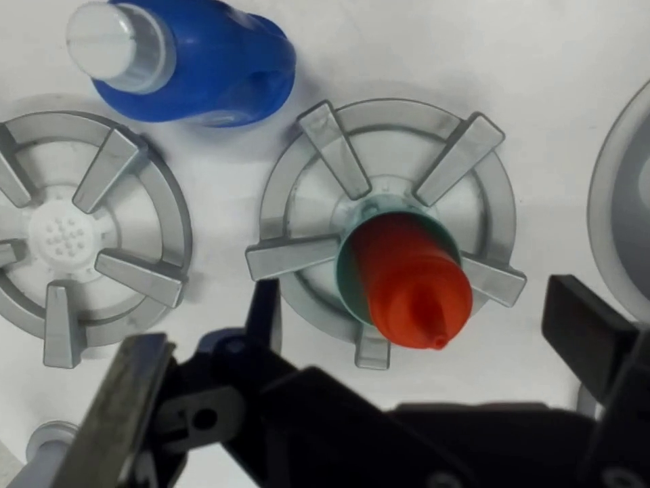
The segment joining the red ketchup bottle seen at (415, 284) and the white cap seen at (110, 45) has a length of four inches.
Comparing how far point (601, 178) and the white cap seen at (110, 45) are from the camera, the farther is point (601, 178).
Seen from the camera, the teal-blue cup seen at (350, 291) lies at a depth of seven inches.
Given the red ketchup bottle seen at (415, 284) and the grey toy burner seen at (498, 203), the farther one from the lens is the grey toy burner.
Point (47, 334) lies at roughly ten inches from the camera.
